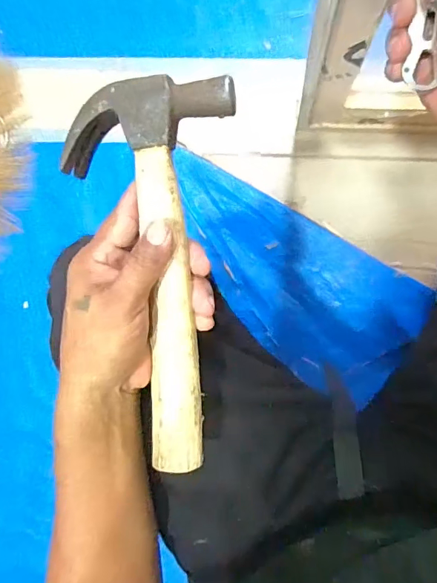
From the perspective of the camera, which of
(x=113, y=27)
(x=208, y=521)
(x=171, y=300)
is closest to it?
(x=171, y=300)

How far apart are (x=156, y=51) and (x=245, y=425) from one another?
74.7 cm

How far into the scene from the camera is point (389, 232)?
0.757 m

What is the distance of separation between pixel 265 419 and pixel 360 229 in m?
0.502

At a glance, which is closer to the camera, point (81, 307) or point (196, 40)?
point (81, 307)

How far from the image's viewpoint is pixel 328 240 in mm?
777

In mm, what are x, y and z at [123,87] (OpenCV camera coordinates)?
(-64, -138, 277)

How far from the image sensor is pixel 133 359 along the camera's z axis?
27.8 centimetres

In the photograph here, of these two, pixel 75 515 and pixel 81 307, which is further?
pixel 75 515

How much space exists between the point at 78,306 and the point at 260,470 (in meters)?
0.226

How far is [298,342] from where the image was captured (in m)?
0.798

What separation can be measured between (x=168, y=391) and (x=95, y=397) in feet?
0.168

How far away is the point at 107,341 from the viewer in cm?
26.2

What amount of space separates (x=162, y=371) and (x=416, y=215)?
0.605 meters

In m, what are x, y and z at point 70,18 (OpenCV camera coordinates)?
(-0.302, -0.554, 0.830)

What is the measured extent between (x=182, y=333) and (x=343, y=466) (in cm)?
21.1

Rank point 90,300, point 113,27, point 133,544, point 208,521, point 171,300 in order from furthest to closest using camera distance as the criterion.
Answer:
point 113,27 → point 208,521 → point 133,544 → point 171,300 → point 90,300

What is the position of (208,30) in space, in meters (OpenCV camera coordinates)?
(-0.019, -0.510, 0.796)

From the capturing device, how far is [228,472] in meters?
0.379

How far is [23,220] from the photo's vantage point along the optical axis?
2.863 ft

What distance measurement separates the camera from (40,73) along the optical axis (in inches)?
32.64

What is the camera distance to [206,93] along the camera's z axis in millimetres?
274

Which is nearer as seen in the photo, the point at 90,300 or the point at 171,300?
the point at 90,300
